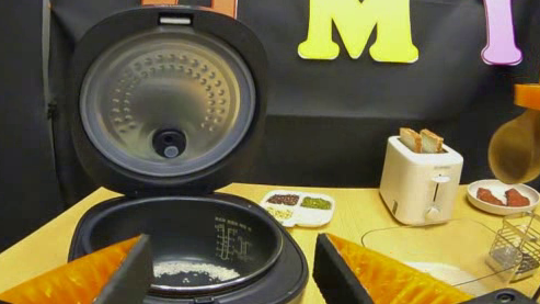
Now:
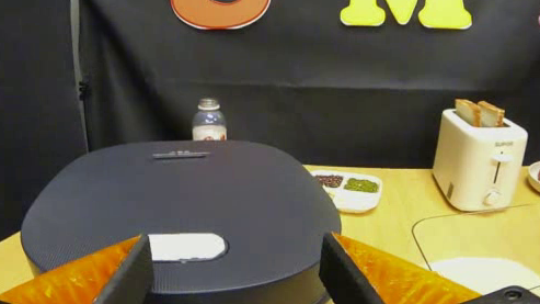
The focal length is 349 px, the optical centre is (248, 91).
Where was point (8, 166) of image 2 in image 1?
out of view
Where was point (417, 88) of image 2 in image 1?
[365, 116]
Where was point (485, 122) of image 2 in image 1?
[426, 148]
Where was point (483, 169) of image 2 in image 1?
[423, 189]
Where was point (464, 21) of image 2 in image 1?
[412, 55]
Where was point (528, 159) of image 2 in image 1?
[465, 180]
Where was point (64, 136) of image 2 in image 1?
[31, 155]
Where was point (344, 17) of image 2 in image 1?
[301, 50]
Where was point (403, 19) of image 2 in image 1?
[355, 53]
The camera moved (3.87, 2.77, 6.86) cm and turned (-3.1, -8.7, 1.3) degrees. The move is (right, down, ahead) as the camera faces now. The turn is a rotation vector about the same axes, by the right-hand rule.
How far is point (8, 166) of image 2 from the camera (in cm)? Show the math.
In image 1: out of view, so can't triangulate
Depth by eye ≈ 76.2 cm
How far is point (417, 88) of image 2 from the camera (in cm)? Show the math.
In image 1: (365, 116)
Lens distortion: too large to triangulate
Depth by eye ≈ 80.9 cm
